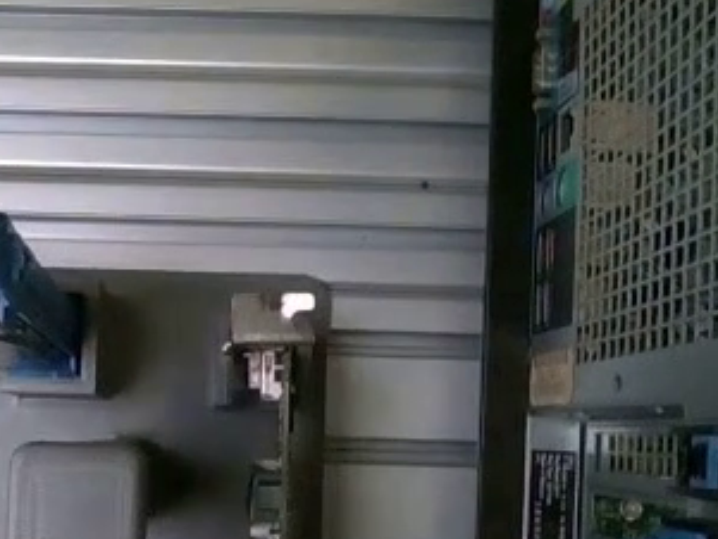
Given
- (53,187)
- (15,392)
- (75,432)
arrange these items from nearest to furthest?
(15,392) → (75,432) → (53,187)

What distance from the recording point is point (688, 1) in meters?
0.255

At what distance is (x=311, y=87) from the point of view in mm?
368

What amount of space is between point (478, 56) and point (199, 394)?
0.166 metres

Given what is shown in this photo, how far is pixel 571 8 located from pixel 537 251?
0.259ft

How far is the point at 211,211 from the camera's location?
35.4 centimetres

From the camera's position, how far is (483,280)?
0.365 m

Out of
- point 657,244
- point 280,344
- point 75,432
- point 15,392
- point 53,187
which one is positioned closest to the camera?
point 280,344

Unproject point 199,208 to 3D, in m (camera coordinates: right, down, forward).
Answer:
(-0.060, -0.023, 0.354)

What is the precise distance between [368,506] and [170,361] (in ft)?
0.297

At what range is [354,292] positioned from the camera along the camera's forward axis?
0.357m

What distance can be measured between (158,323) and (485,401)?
12.0 cm

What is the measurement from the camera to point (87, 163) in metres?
0.351

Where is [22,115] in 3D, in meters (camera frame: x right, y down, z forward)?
(-0.127, -0.059, 0.351)

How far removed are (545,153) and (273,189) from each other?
0.317ft

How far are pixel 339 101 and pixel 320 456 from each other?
13.4 centimetres

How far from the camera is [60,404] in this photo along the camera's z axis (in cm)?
32.6

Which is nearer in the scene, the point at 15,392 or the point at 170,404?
the point at 15,392

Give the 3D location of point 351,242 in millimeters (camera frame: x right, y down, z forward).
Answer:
(-3, -10, 360)

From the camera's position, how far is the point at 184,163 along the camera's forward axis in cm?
35.6

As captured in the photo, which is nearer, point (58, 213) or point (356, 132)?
point (58, 213)

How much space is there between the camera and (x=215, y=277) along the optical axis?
0.345 meters

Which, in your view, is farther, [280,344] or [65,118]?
[65,118]
